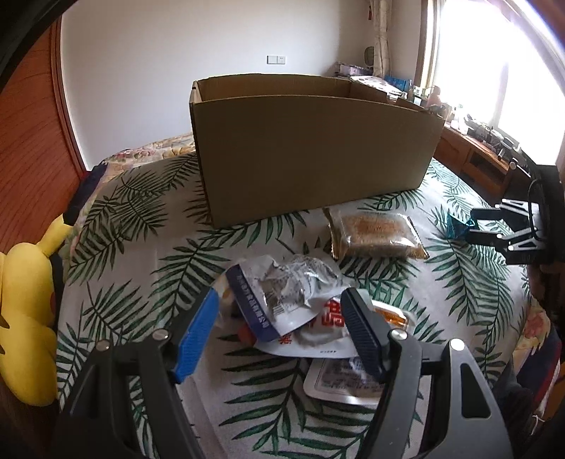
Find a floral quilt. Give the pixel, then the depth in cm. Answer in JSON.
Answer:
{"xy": [159, 148], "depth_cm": 95.1}

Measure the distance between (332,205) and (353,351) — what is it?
0.557 feet

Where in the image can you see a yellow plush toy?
(25,311)

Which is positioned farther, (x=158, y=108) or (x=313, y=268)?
(x=158, y=108)

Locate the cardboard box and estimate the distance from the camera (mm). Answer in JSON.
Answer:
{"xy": [311, 155], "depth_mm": 183}

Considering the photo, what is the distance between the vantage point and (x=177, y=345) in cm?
6.5

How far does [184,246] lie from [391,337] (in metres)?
0.185

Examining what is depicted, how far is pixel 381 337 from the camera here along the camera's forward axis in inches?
2.75

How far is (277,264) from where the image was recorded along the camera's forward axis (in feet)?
0.522

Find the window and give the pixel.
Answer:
[494,71]

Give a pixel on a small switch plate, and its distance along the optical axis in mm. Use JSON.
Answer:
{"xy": [274, 59], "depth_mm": 1499}

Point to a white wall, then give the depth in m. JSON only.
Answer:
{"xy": [177, 71], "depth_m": 1.270}

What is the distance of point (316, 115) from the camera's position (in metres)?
0.154

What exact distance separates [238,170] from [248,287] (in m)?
0.093

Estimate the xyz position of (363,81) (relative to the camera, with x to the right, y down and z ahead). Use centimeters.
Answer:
(70.9, -131.3, 141.1)

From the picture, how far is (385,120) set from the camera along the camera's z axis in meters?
0.175

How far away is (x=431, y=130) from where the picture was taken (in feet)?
0.672

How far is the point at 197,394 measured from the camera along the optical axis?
105 mm

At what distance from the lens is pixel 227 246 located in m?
0.196

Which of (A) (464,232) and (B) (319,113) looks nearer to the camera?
(B) (319,113)

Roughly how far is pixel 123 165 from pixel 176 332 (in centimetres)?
107.0

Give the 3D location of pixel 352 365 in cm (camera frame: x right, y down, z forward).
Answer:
(4.6, 8.3, 11.5)

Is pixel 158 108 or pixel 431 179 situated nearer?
pixel 431 179
